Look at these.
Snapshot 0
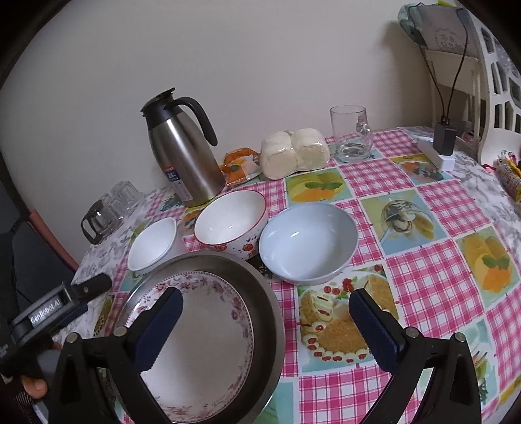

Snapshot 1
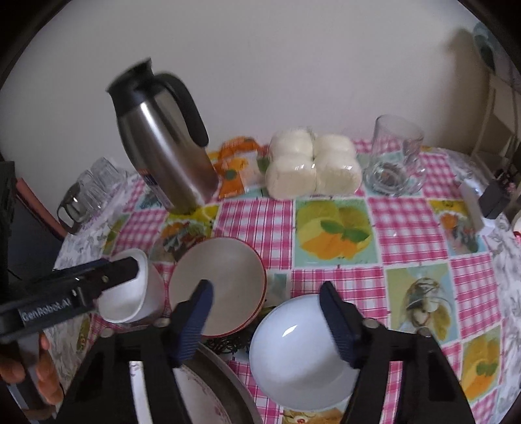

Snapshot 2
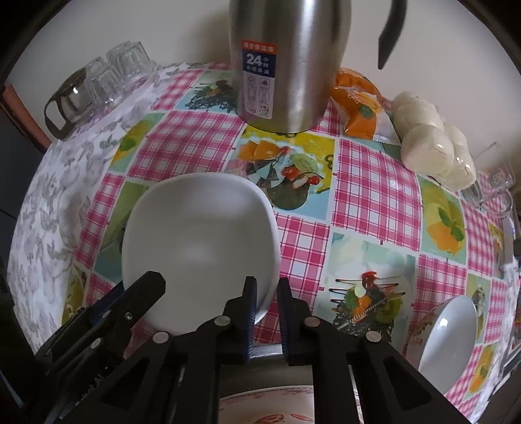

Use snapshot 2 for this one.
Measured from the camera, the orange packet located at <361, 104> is 192 millimeters away.
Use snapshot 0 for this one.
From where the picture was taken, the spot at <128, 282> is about 341 millimeters away.
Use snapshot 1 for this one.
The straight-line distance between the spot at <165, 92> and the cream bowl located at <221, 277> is 274 millimeters.
